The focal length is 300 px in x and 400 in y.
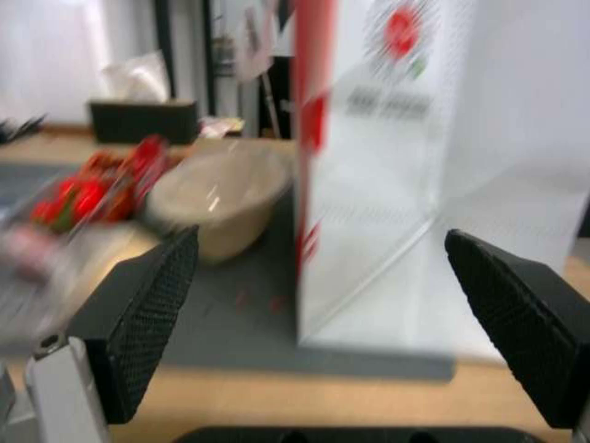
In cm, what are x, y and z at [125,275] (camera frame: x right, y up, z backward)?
(-5.1, -1.2, -8.8)

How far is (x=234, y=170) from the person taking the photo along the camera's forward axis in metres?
0.407

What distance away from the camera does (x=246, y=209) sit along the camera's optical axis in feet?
1.024

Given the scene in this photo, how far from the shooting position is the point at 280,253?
0.386m

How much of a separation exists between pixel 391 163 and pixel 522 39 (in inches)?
3.65

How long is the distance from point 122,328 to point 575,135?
25.4cm

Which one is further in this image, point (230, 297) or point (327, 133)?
point (230, 297)

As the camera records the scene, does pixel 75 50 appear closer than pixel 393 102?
No

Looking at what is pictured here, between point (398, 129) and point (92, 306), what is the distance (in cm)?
19.3

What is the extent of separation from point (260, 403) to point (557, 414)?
7.54 inches

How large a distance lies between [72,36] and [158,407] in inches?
30.10

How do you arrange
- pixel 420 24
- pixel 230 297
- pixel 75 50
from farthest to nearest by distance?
pixel 75 50, pixel 230 297, pixel 420 24

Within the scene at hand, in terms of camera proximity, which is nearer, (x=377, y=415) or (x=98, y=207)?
(x=377, y=415)

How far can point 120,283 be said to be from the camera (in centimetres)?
8.5

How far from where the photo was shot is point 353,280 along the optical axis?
24.5 cm

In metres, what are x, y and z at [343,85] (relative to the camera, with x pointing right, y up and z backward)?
(0.031, 0.069, -0.201)

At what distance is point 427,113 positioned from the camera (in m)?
0.207

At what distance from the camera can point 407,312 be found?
25.3 centimetres

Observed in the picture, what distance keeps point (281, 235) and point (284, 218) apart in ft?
0.140

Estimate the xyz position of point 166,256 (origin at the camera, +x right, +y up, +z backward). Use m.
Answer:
(-0.042, -0.008, -0.096)

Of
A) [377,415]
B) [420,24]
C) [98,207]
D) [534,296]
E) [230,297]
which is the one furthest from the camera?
[98,207]

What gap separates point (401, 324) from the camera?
25.7 centimetres

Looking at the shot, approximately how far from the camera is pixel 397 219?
0.754ft
